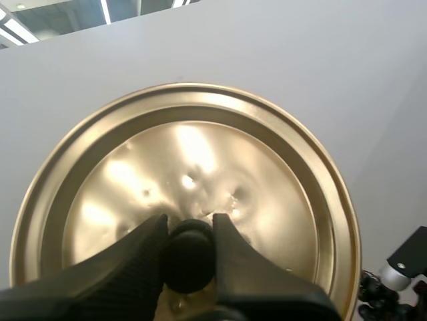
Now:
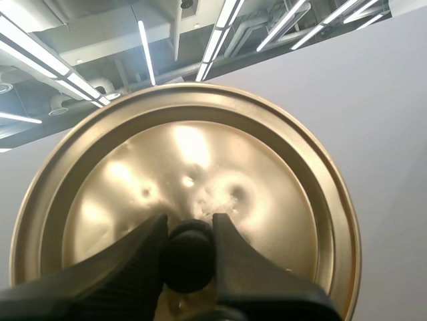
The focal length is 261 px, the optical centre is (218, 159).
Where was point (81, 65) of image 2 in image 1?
[23, 12]
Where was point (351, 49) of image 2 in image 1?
out of view
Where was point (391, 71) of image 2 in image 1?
[373, 23]
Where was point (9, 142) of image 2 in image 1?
out of view
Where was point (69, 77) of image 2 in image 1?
[6, 24]
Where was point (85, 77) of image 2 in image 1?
[30, 28]
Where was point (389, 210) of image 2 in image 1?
[357, 176]
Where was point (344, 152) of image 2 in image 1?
[318, 112]
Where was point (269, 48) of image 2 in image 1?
hidden
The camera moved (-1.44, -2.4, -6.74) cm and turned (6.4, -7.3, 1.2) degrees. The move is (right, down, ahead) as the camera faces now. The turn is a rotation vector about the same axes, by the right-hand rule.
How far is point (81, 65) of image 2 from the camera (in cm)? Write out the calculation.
Match in image 1: (23, 12)
Lens distortion: small
With the camera's turn undone = (23, 12) rotated by (-6.4, 7.3, -1.2) degrees = (76, 61)
Parallax in x = 76 - 81 = -5 px, too small to triangulate
Depth by eye: about 321.2 cm
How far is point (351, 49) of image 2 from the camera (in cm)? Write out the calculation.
Match in image 1: out of view, so can't triangulate
Depth by eye: about 49.7 cm
